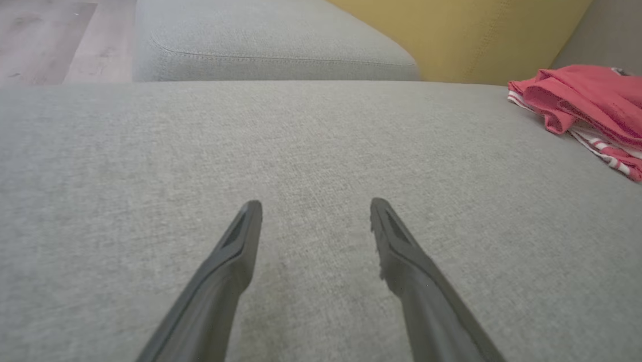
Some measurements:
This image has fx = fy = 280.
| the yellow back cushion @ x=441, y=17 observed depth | 62cm. |
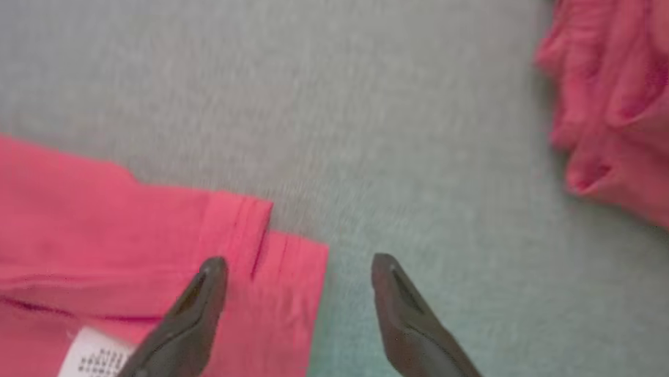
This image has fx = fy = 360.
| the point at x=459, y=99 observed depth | 19cm. |
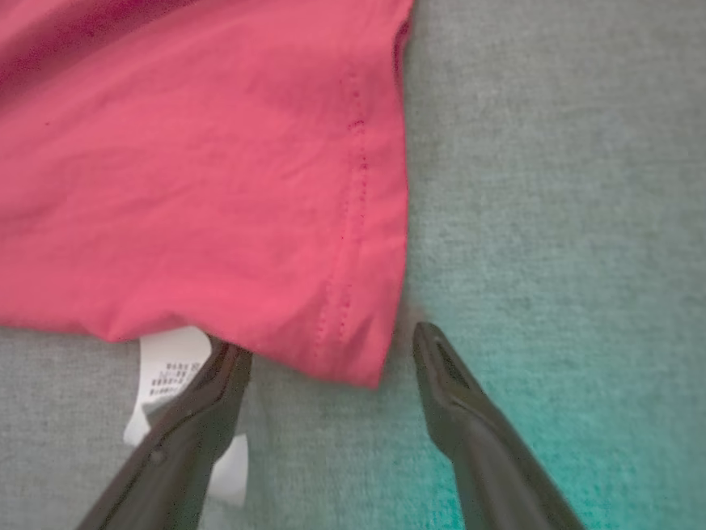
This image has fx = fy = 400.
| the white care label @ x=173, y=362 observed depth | 11cm. |
